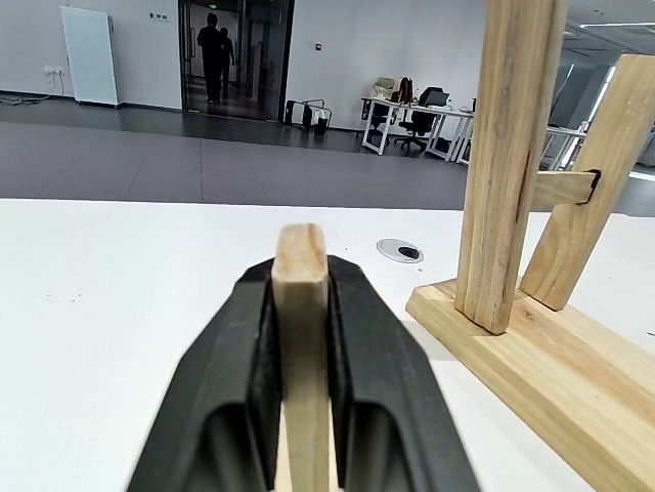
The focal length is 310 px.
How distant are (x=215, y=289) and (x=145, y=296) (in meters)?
0.05

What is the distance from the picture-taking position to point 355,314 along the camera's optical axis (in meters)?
0.07

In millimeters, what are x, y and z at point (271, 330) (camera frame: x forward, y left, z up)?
(69, 12, -16)

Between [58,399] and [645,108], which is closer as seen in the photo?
[58,399]

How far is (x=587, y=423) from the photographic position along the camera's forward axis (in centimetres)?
18.3

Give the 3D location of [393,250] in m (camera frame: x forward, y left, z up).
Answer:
(0.412, -0.091, 0.012)

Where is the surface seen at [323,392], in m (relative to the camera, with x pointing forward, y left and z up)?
(0.079, 0.000, -0.034)

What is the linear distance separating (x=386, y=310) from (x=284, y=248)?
0.03 metres

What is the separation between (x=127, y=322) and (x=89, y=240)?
0.14m

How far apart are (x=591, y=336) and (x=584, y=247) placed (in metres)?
0.08

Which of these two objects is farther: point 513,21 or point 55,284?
point 55,284

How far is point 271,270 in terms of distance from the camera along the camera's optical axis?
84 mm

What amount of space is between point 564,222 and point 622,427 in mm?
171

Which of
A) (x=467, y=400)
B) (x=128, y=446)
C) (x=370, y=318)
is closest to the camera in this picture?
(x=370, y=318)

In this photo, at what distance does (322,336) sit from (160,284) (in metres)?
0.25

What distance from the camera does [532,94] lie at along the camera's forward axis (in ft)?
0.56

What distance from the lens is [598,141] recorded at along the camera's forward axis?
265 millimetres

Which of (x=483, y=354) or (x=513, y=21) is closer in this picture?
(x=513, y=21)

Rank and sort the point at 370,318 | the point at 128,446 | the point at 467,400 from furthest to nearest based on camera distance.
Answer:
the point at 467,400 > the point at 128,446 > the point at 370,318

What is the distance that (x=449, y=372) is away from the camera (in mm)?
233

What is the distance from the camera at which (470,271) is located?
235 mm

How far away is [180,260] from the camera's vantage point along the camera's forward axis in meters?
0.31

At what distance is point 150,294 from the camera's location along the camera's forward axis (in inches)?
10.18
